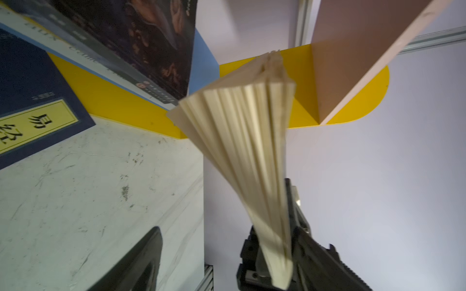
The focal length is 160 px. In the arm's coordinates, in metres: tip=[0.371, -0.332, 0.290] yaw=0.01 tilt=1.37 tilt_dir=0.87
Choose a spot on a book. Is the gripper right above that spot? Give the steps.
Book: pixel (44, 114)
Spot straight below the gripper: (227, 238)
Error right in the image ≈ -0.002 m
Error up in the image ≈ 0.119 m
Image right, in the arm's axes = (cos(yaw), sin(yaw)) = (cos(0.01), sin(0.01)) = (1.000, 0.010)
Image up, in the arm's axes = (-sin(yaw), cos(yaw)) = (-0.010, 1.000)
Move = error right × image right + error up × image up = -0.002 × (1.000, 0.010) + 0.119 × (-0.010, 1.000) = (-0.003, 0.119) m
Goal = tip + move = (0.371, -0.332) + (-0.003, 0.119) = (0.368, -0.213) m
Distance to move = √((-0.003)² + 0.119²) = 0.119 m
Lined up (within 0.02 m)? 0.119 ≥ 0.02, so no
